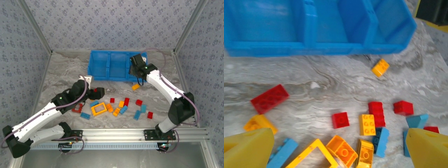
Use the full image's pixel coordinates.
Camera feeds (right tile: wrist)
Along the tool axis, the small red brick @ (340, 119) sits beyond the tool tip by 17.0 centimeters.
